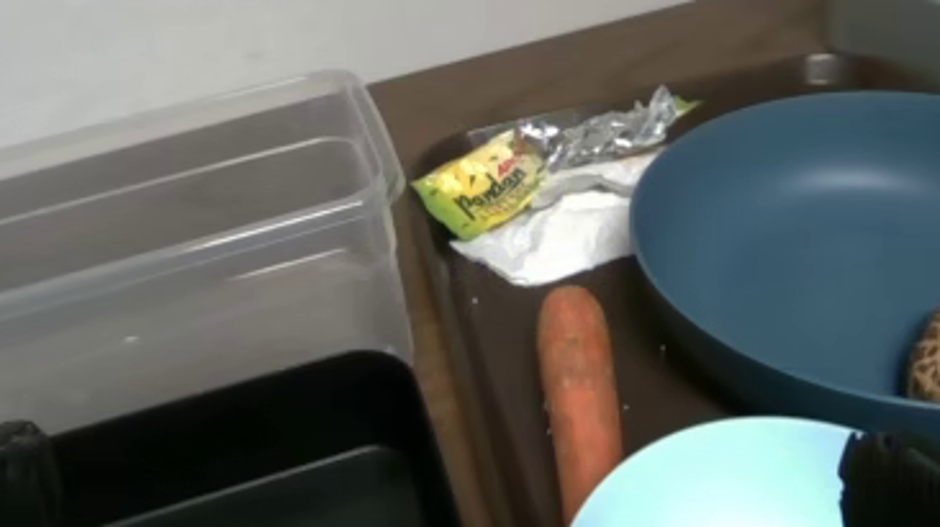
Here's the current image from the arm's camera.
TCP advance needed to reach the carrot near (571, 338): 7 in.
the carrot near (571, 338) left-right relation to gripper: Right.
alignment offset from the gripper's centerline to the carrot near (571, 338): Right 2 in and down 5 in.
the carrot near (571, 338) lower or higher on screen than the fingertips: Higher.
